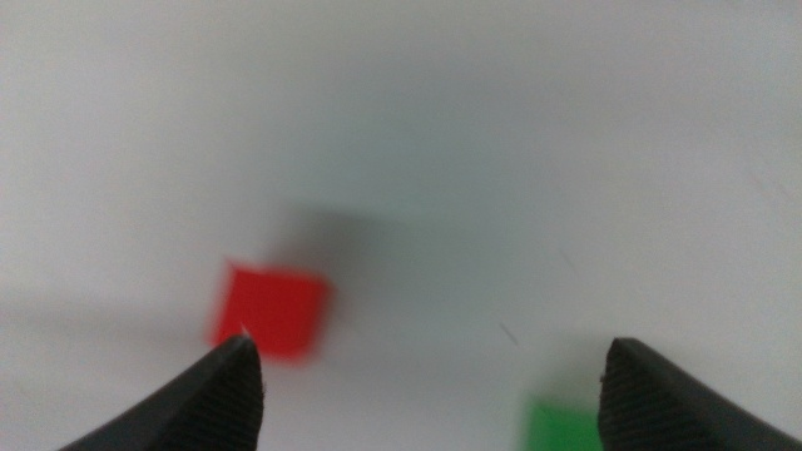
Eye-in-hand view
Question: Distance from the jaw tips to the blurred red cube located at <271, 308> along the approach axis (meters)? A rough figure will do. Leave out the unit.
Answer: 0.16

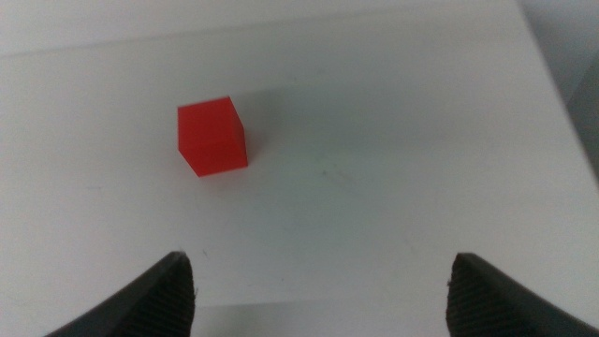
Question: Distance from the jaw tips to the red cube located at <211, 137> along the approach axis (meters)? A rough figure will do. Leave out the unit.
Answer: 0.25

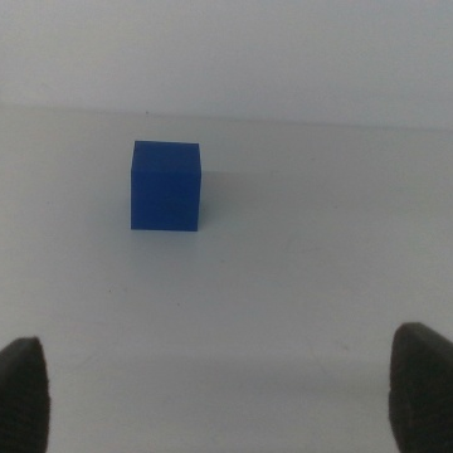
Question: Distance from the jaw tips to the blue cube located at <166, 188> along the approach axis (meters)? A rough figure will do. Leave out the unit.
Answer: 0.30

